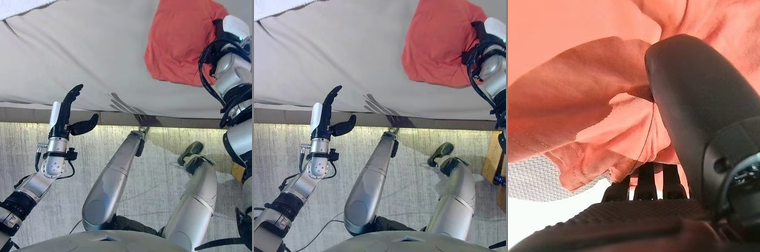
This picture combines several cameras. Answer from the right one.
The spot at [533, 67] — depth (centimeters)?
Approximately 10.2 cm.
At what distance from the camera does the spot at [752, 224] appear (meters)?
Approximately 0.045 m.
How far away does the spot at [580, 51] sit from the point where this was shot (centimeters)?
Approximately 9.9 cm.
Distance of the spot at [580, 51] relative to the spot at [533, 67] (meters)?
Approximately 0.024 m.
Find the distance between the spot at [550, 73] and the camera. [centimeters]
Approximately 10.1 cm.
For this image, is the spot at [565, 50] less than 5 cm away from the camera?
No.
